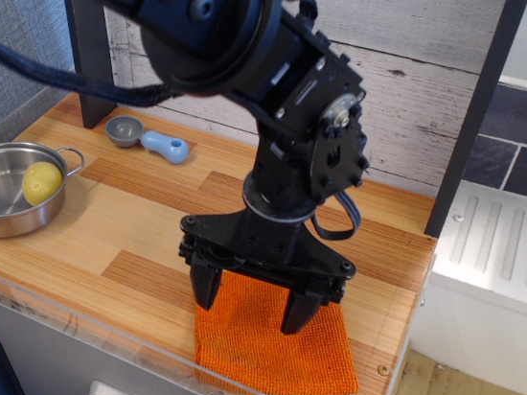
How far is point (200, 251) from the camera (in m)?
0.341
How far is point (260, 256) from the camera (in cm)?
32.4
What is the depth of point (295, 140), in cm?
27.1
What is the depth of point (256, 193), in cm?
29.4
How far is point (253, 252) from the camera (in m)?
0.323
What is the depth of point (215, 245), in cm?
34.7
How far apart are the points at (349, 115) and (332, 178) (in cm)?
3.8
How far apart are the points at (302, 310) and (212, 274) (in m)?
0.057
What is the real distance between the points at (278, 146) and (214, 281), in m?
0.122
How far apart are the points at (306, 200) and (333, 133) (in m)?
0.053
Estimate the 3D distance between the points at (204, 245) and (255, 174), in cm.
6.6
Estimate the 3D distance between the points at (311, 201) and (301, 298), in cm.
6.8
